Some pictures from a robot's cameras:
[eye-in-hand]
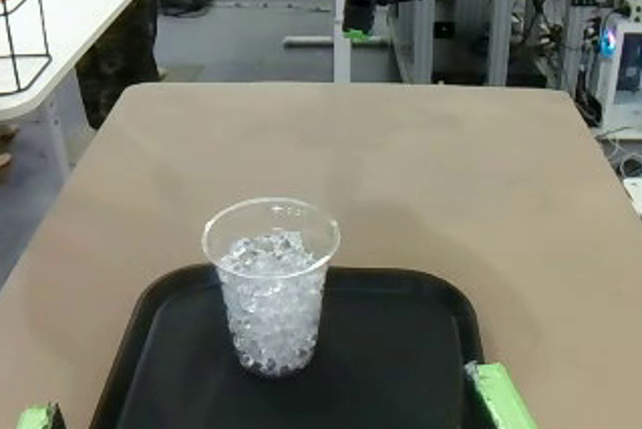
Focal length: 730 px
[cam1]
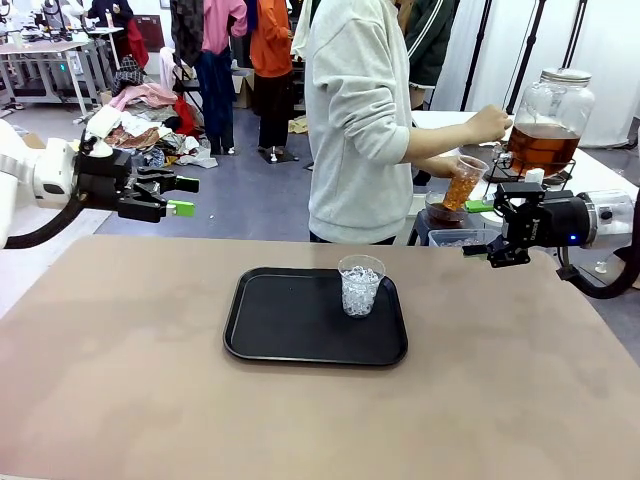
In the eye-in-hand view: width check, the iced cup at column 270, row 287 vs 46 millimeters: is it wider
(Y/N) Y
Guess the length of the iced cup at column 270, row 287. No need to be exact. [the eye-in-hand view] 121 millimeters
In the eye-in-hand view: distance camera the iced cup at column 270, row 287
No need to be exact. 459 millimeters
